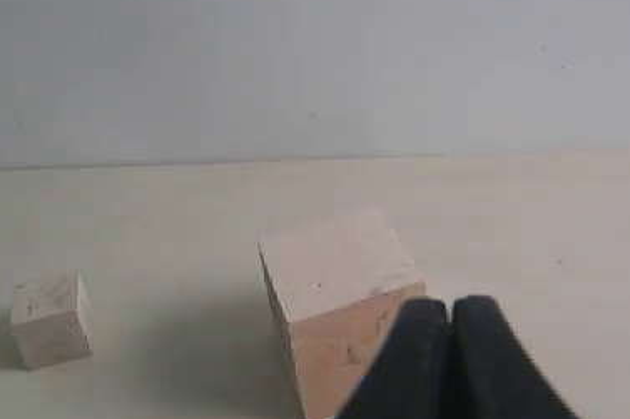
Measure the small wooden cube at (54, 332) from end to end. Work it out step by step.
True size ≈ 5.6 cm
Opposite edges: (42, 278), (61, 363)
Size in pixels = √((61 - 42)² + (363 - 278)²) = 87 px
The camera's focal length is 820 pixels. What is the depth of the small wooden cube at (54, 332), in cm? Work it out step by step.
Distance = focal length · true size / size in pixels = 820 · 5.6 / 87 = 52.8 cm
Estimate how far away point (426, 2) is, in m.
0.652
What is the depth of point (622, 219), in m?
0.634
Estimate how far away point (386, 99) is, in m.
0.698
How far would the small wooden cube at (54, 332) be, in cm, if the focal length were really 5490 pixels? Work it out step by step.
Distance = focal length · true size / size in pixels = 5490 · 5.6 / 87 = 353.4 cm
